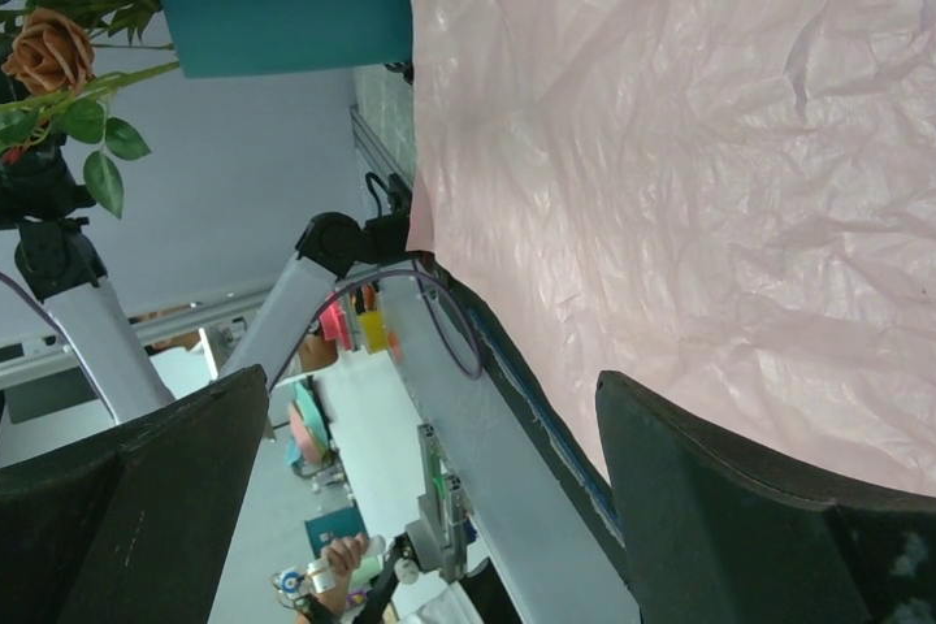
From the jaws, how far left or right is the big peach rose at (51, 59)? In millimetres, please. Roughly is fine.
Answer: left 249 mm
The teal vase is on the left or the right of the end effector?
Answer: left
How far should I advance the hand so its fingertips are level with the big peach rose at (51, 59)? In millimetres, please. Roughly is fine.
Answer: roughly 267 mm
